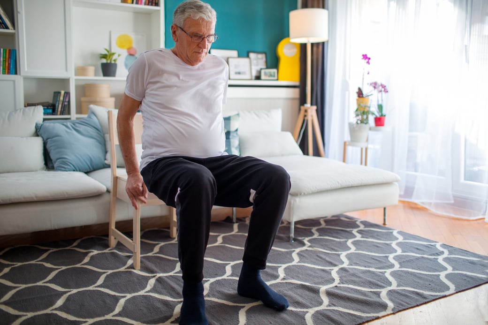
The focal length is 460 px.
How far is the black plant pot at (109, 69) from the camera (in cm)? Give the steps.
Opposite edges: (100, 66), (117, 66)
Actual size: about 13.0 cm
Apparent size = 117 - 100 = 17 px
Depth = focal length * actual size / apparent size = 460 * 13.0 / 17 = 351.8 cm
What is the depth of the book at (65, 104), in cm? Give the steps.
Opposite edges: (67, 91), (62, 115)
Actual size: about 18.4 cm
Apparent size = sqrt((67 - 62)^2 + (115 - 91)^2) = 25 px
Depth = focal length * actual size / apparent size = 460 * 18.4 / 25 = 338.6 cm
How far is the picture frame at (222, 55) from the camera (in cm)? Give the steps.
Opposite edges: (210, 53), (238, 55)
Actual size: about 26.2 cm
Apparent size = sqrt((238 - 210)^2 + (55 - 53)^2) = 28 px
Depth = focal length * actual size / apparent size = 460 * 26.2 / 28 = 430.4 cm
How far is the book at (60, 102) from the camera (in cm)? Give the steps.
Opposite edges: (62, 90), (58, 115)
Actual size: about 19.3 cm
Apparent size = sqrt((62 - 58)^2 + (115 - 90)^2) = 25 px
Depth = focal length * actual size / apparent size = 460 * 19.3 / 25 = 355.1 cm
